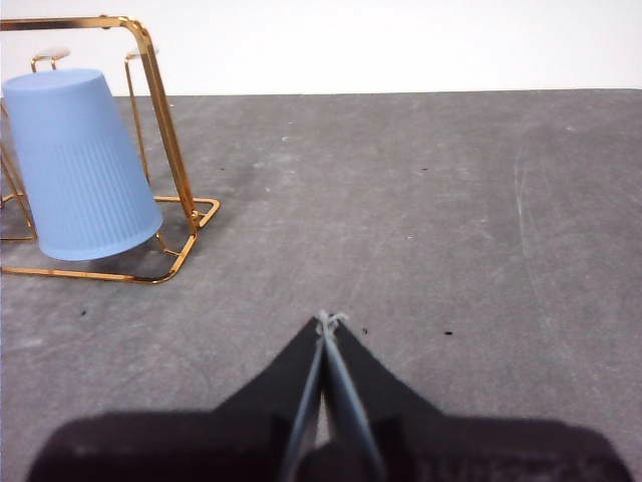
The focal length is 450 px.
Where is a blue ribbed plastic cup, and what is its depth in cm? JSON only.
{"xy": [94, 210], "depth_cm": 28.7}
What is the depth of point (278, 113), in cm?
66.1
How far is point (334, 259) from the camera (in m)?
0.356
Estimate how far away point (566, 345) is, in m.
0.273
